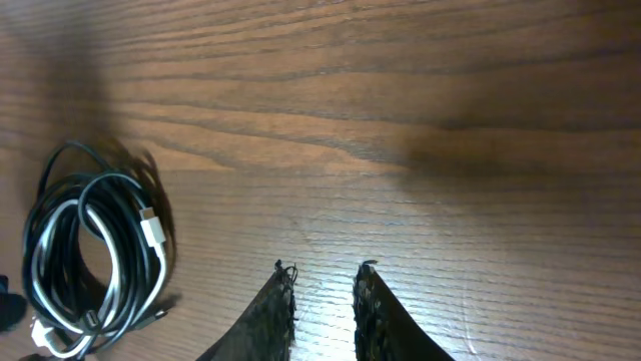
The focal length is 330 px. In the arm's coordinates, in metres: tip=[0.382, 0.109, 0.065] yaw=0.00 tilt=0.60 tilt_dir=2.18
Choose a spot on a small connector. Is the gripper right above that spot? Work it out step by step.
Small connector: pixel (150, 224)
Where the gripper would land: (371, 256)
Gap right in the picture ≈ -0.134 m
Gap up in the picture ≈ 0.012 m
Picture right, in the arm's axes = (cos(yaw), sin(yaw)) = (cos(0.00), sin(0.00)) = (1.000, 0.000)
Picture up, in the arm's axes = (-sin(yaw), cos(yaw)) = (0.000, 1.000)
Move = gap right · picture right + gap up · picture up = -0.134 · (1.000, 0.000) + 0.012 · (0.000, 1.000) = (-0.134, 0.012) m
Target = tip + move = (0.382, 0.109) + (-0.134, 0.012) = (0.248, 0.121) m
Length of the move = √((-0.134)² + 0.012²) = 0.135 m
Lined up (within 0.02 m)? 0.135 ≥ 0.02, so no
